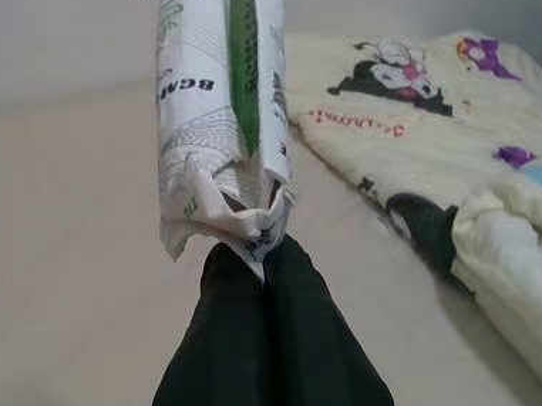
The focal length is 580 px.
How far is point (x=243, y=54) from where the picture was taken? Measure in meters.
0.137

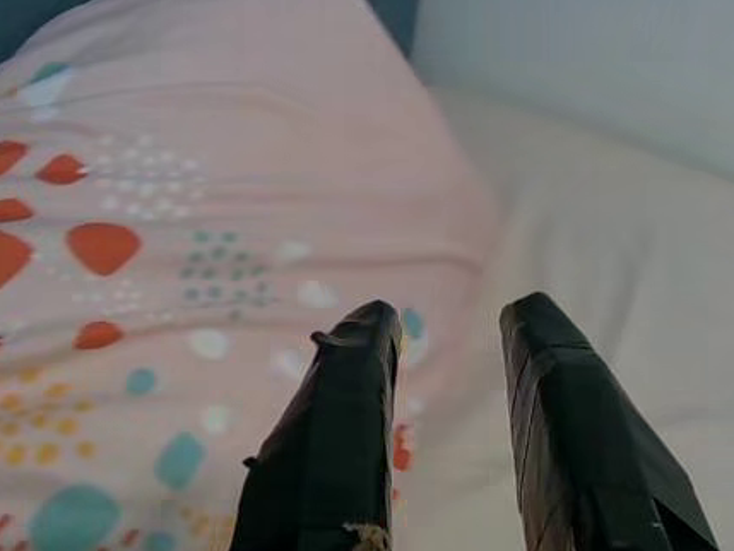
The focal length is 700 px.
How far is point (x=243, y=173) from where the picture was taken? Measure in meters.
0.393

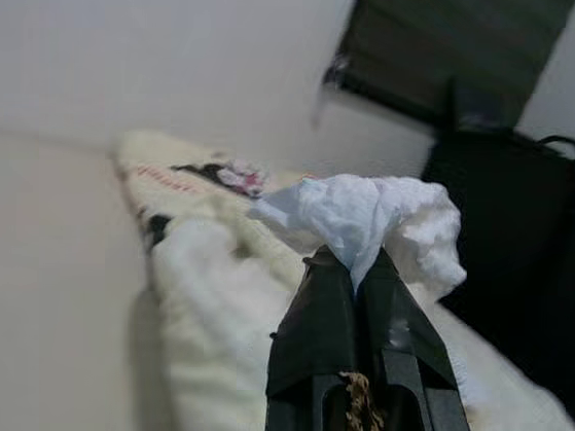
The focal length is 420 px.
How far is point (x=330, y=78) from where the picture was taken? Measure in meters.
1.132

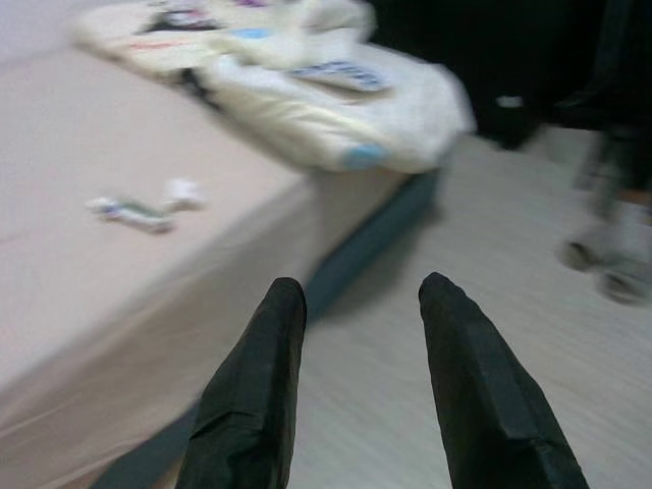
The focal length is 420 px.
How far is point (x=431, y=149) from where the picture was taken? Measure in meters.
0.838

